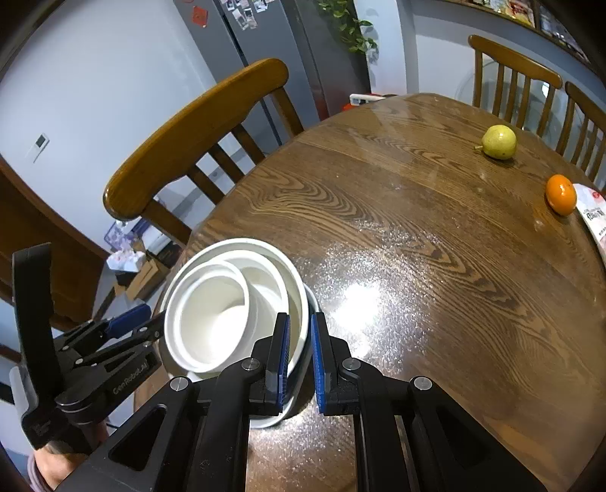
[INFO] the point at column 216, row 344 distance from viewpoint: 6.6 in
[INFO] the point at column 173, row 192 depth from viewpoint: 59.8 in
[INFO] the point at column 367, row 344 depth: 7.8 in
